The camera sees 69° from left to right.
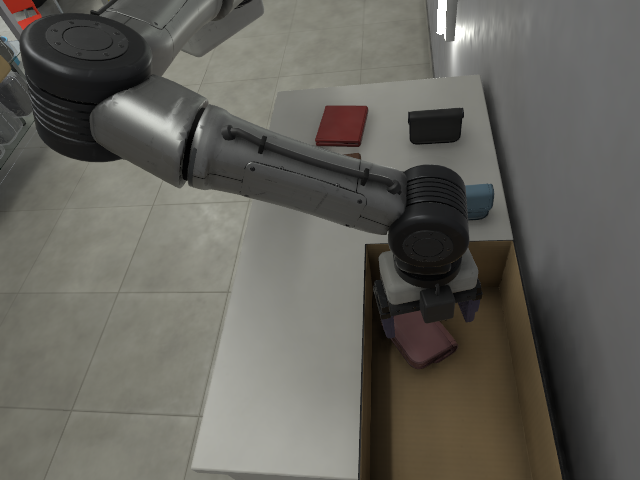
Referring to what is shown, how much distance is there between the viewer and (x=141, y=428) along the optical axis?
1.620 meters

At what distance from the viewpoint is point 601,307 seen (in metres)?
0.439

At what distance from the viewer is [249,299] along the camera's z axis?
2.423 ft

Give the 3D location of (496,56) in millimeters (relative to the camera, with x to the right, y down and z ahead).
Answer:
(336, -350, 881)

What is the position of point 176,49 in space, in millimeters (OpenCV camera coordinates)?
(-156, -206, 502)

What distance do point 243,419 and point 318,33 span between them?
288.7 centimetres

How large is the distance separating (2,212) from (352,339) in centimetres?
249.0

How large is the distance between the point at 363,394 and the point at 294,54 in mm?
2770

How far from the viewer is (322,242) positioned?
2.573 ft

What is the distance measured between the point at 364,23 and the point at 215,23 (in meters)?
2.481

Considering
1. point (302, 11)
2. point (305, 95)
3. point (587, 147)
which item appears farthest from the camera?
point (302, 11)

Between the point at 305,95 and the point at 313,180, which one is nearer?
the point at 313,180

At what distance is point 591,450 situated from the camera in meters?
0.472

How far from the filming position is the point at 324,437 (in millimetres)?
594

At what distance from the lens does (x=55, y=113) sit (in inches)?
14.97

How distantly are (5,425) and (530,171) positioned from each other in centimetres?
195.9

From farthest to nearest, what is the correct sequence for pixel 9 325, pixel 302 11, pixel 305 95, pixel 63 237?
pixel 302 11, pixel 63 237, pixel 9 325, pixel 305 95

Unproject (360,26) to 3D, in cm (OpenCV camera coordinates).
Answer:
(26.3, -138.4, 300.0)

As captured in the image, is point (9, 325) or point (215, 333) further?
point (9, 325)

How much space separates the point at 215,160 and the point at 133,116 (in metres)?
0.072

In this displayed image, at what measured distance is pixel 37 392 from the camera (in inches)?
69.65

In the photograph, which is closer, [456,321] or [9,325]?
[456,321]

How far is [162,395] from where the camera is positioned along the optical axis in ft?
5.517
